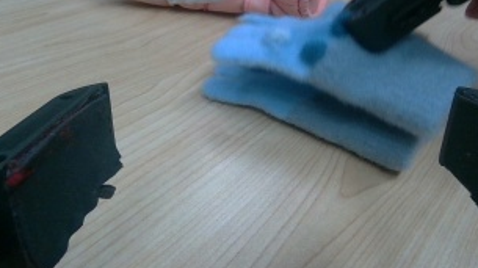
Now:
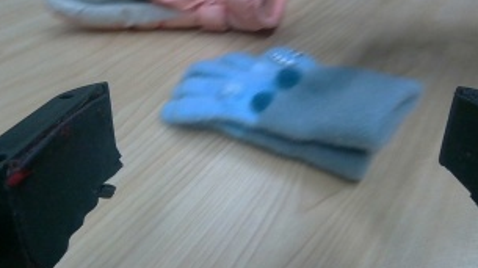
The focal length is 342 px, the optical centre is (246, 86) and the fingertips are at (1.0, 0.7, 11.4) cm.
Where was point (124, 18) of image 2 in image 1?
out of view
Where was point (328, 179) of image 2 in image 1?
[370, 169]
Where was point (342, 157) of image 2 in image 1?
[388, 144]
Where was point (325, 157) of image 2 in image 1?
[369, 144]
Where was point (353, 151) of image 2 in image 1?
[402, 134]
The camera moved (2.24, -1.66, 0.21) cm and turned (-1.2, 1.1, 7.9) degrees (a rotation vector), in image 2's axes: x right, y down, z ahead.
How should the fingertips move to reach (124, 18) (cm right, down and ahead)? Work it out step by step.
Same point in image 1: out of view, so can't triangulate
Depth by eye ≈ 29.3 cm
Right of the camera = (x − centre x) × depth / focal length = (124 − 246) × 29.3 / 342 = -10.5 cm
Down from the camera = (y − centre y) × depth / focal length = (18 − 86) × 29.3 / 342 = -5.8 cm
From the fingertips = (right, down, depth) − fingertips = (-10.5, -5.8, 29.3) − (1.0, 0.7, 11.4) = (-11.5, -6.5, 17.9) cm
If I closed now, would that point be between the fingertips? no
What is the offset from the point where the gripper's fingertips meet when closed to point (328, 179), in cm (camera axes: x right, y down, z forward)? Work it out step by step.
Same point in image 1: (370, 169)
Lens distortion: small
With the camera's turn undone = (370, 169) rotated by (1.2, -1.1, -7.9) degrees = (372, 144)
Disparity in x = 372 − 328 = 44 px
Pixels from centre = 372 − 246 = 126 px
Depth = (focal length × move right − pixels from centre × move ahead) / disparity = (342 × 2.24 − 126 × 0.21) / 44 = (766.08 − 26.46) / 44 = 739.62 / 44 = 16.8 cm
Right of the camera = (x − centre x) × depth / focal length = (328 − 246) × 16.8 / 342 = 4.0 cm
Down from the camera = (y − centre y) × depth / focal length = (179 − 86) × 16.8 / 342 = 4.6 cm
From the fingertips = (right, down, depth) − fingertips = (4.0, 4.6, 16.8) − (1.0, 0.7, 11.4) = (3.0, 3.9, 5.4) cm
If I closed now, would that point be between the fingertips? no
